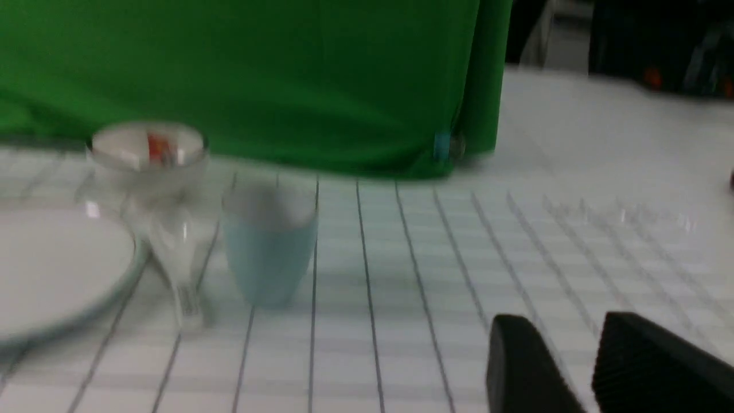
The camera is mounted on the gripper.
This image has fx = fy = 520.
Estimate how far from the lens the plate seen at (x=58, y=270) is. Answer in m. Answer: around 0.413 m
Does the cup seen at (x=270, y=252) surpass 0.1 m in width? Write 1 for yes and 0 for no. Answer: 0
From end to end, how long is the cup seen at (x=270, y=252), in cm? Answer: around 10.1 cm
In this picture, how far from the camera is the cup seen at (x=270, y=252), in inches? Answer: around 14.9 in
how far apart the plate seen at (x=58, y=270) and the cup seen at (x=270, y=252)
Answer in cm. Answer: around 17.8 cm
